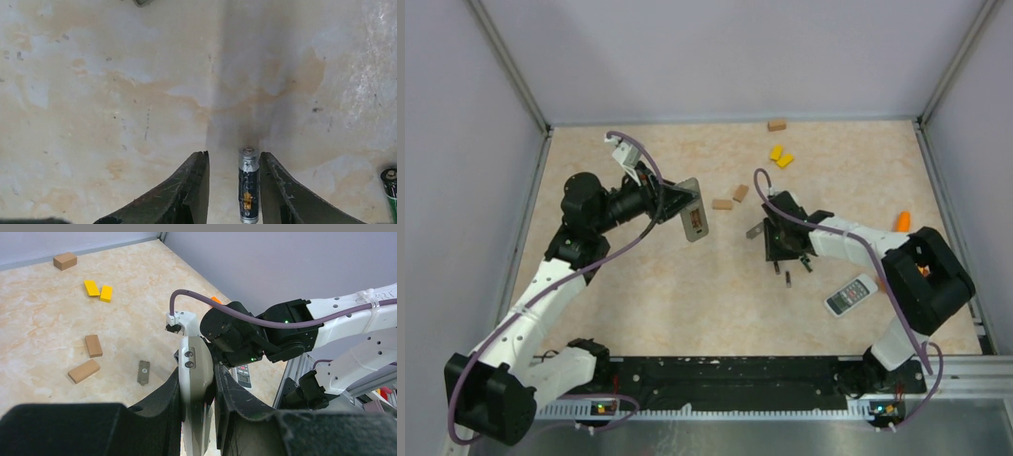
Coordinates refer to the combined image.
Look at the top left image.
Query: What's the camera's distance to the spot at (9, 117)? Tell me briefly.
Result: Estimated at 18.7 cm.
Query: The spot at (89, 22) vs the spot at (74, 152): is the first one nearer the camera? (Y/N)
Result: Y
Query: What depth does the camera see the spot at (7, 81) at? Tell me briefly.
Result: Looks like 17.8 cm.
